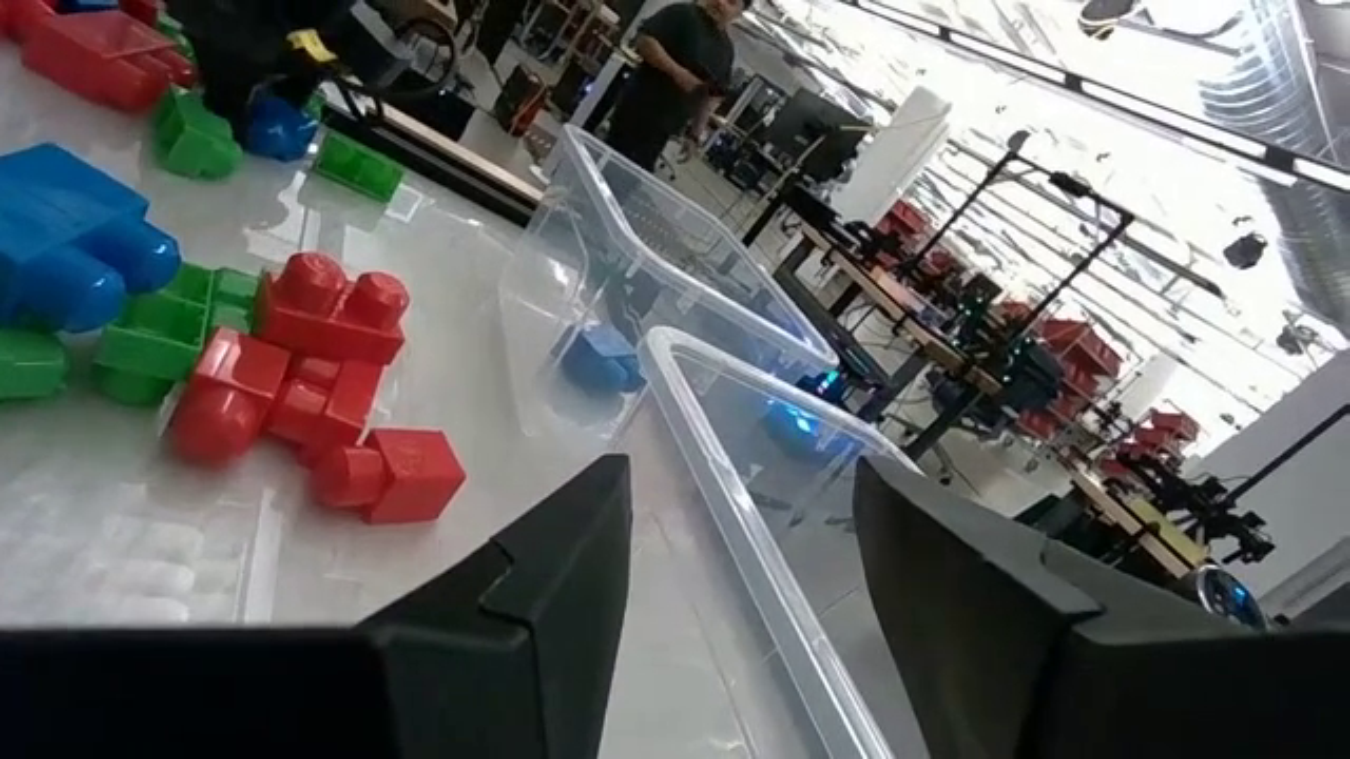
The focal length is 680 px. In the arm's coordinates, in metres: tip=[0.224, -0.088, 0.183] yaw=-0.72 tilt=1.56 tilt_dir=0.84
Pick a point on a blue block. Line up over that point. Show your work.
Blue block: at (87, 254)
Spot straight below the gripper: below the image
Gap right in the image ≈ -0.185 m
Gap up in the image ≈ 0.149 m
Image right, in the arm's axes = (cos(yaw), sin(yaw)) = (cos(-0.72), sin(-0.72)) = (0.752, -0.659)
Image up, in the arm's axes = (-sin(yaw), cos(yaw)) = (0.659, 0.752)
Move = gap right × image right + gap up × image up = -0.185 × (0.752, -0.659) + 0.149 × (0.659, 0.752) = (-0.041, 0.234) m
New position = tip + move = (0.224, -0.088) + (-0.041, 0.234) = (0.183, 0.146) m
Distance to move = √((-0.041)² + 0.234²) = 0.238 m
Lined up before the move (within 0.02 m)? 0.238 ≥ 0.02, so no
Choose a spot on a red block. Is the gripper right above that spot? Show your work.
Red block: at (330, 317)
Spot straight below the gripper: below the image
Gap right in the image ≈ -0.121 m
Gap up in the image ≈ 0.220 m
Image right, in the arm's axes = (cos(yaw), sin(yaw)) = (cos(-0.72), sin(-0.72)) = (0.752, -0.659)
Image up, in the arm's axes = (-sin(yaw), cos(yaw)) = (0.659, 0.752)
Move = gap right × image right + gap up × image up = -0.121 × (0.752, -0.659) + 0.220 × (0.659, 0.752) = (0.054, 0.245) m
New position = tip + move = (0.224, -0.088) + (0.054, 0.245) = (0.278, 0.157) m
Distance to move = √(0.054² + 0.245²) = 0.251 m
Lined up (within 0.02 m)? 0.251 ≥ 0.02, so no
